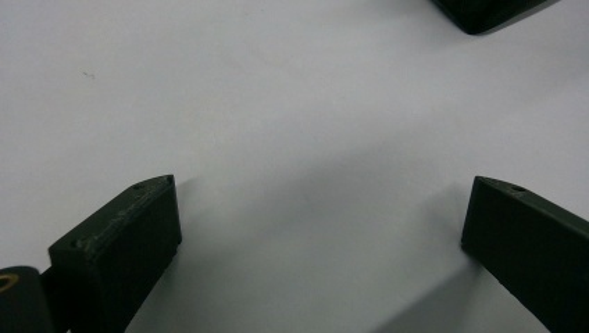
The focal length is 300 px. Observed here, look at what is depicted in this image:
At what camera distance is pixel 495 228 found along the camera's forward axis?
71mm

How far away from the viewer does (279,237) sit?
0.099m

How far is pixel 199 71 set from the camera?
133 millimetres

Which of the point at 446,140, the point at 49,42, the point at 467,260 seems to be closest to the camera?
the point at 467,260

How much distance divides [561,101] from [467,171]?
5.5 cm

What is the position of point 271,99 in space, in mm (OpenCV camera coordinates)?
(-9, -28, 125)

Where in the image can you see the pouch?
[485,11]

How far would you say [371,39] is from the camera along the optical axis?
0.459 ft

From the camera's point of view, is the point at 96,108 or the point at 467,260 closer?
the point at 467,260

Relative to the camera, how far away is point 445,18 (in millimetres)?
146

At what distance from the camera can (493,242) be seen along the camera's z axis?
0.234ft

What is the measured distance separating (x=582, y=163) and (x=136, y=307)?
150 millimetres

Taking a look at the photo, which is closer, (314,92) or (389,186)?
(389,186)

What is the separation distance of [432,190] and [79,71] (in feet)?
0.515

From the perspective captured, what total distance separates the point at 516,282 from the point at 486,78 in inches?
3.74

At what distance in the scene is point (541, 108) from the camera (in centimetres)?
12.0

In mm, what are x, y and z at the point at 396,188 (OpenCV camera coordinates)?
(36, 8, 106)

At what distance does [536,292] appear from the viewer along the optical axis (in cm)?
6.1
